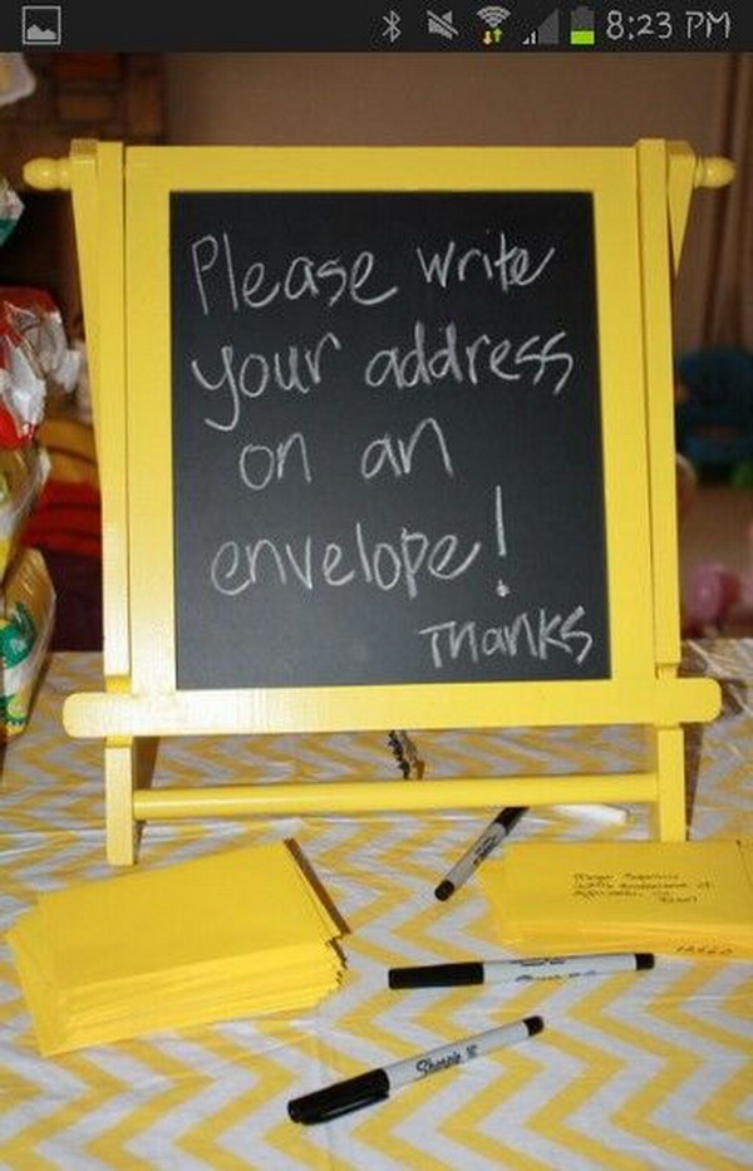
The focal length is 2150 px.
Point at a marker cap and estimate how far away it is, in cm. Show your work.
Location: (340, 1098)
Edges: (290, 1116), (388, 1081)
Span in the image = sqrt((388 - 290)**2 + (1116 - 1081)**2) = 104 px
Real span ~ 4.8 cm
Distance = focal length * real span / span in the image = 2150 * 4.8 / 104 = 99.2 cm
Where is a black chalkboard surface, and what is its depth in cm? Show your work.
Location: (385, 441)
Edges: (370, 196), (400, 682)
Span in the image = sqrt((400 - 370)**2 + (682 - 196)**2) = 487 px
Real span ~ 27.8 cm
Distance = focal length * real span / span in the image = 2150 * 27.8 / 487 = 122.7 cm
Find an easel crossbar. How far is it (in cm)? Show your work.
Location: (393, 795)
Edges: (133, 806), (656, 787)
Span in the image = sqrt((656 - 133)**2 + (806 - 787)**2) = 523 px
Real span ~ 29.8 cm
Distance = focal length * real span / span in the image = 2150 * 29.8 / 523 = 122.5 cm
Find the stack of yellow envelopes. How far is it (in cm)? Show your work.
Location: (176, 948)
Edges: (20, 978), (334, 920)
Span in the image = sqrt((334 - 20)**2 + (978 - 920)**2) = 319 px
Real span ~ 16.1 cm
Distance = focal length * real span / span in the image = 2150 * 16.1 / 319 = 108.5 cm
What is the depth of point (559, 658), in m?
1.23
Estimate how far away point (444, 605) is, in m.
1.23
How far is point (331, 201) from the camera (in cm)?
122.7
